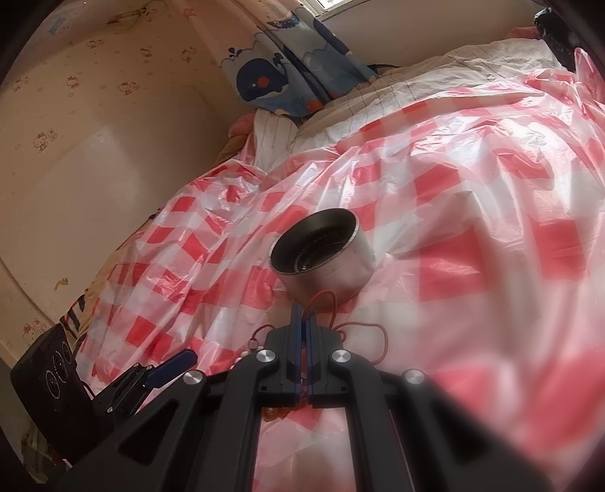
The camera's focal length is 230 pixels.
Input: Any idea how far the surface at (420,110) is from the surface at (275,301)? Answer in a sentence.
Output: The distance is about 18.1 inches.
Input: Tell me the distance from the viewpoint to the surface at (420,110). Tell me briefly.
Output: Depth: 14.6 inches.
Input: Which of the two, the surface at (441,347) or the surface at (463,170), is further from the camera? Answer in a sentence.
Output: That's the surface at (463,170).
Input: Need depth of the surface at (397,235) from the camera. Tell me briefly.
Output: Somewhere near 8.8 inches.
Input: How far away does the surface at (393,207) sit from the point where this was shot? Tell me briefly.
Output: 10.1 inches from the camera.
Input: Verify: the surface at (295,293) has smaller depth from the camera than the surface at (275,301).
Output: yep
